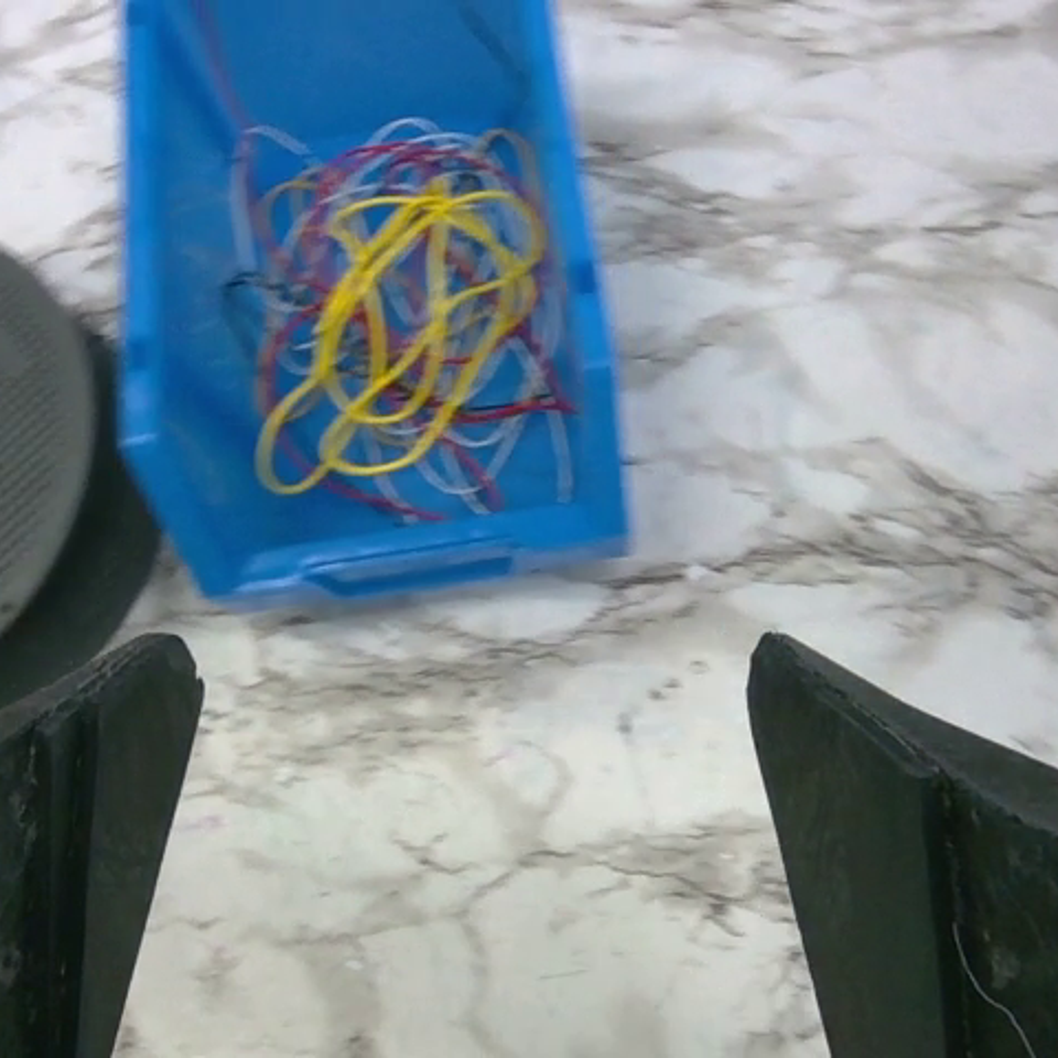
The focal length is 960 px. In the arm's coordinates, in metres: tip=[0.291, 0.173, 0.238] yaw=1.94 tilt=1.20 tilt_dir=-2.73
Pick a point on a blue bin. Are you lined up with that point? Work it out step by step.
Blue bin: at (336, 67)
Where the gripper would land, going straight down: (554, 771)
Error right in the image ~ -0.082 m
Error up in the image ~ 0.282 m
Image right, in the arm's axes = (cos(yaw), sin(yaw)) = (cos(1.94), sin(1.94)) = (-0.361, 0.933)
Image up, in the arm's axes = (-sin(yaw), cos(yaw)) = (-0.933, -0.361)
Move = error right * image right + error up * image up = -0.082 * (-0.361, 0.933) + 0.282 * (-0.933, -0.361) = (-0.234, -0.178) m
Target = tip + move = (0.291, 0.173) + (-0.234, -0.178) = (0.057, -0.005) m
Distance to move = sqrt((-0.234)**2 + (-0.178)**2) = 0.294 m
Lined up (within 0.02 m)? 0.294 >= 0.02, so no
